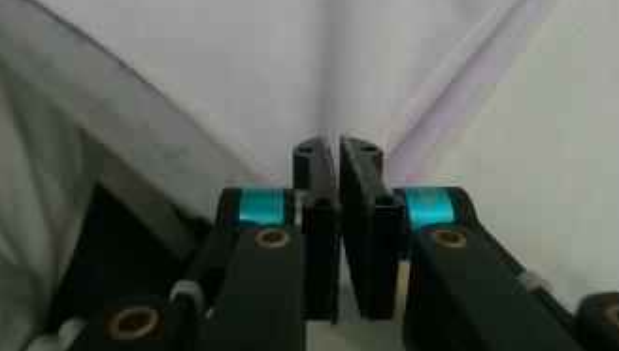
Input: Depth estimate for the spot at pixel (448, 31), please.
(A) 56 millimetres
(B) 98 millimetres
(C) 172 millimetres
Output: C
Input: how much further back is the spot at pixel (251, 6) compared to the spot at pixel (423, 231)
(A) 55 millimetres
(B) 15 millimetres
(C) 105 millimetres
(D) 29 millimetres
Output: C
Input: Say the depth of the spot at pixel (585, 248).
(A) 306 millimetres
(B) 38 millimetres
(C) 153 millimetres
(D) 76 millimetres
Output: C
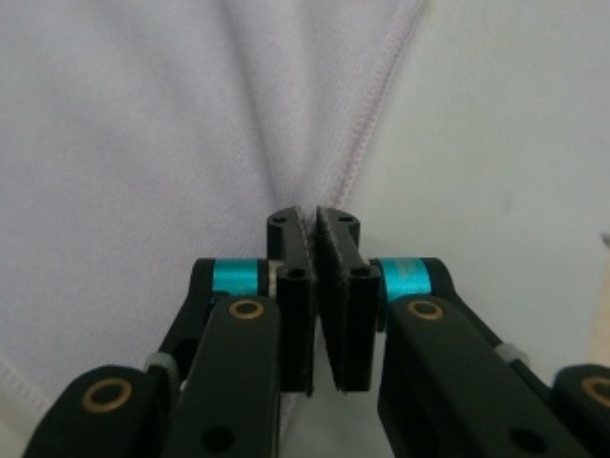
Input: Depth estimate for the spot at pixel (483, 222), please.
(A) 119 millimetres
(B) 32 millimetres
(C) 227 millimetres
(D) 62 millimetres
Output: A
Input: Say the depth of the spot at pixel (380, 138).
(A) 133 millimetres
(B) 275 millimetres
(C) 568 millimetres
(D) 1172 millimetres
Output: A
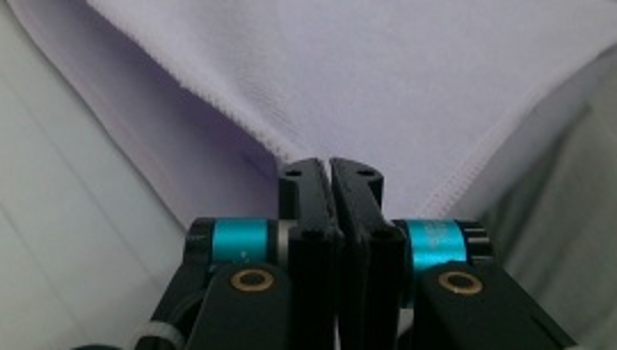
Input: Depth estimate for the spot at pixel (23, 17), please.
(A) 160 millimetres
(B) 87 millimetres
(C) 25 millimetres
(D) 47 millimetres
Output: A
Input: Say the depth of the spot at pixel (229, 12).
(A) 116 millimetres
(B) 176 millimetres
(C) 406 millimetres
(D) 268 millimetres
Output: B
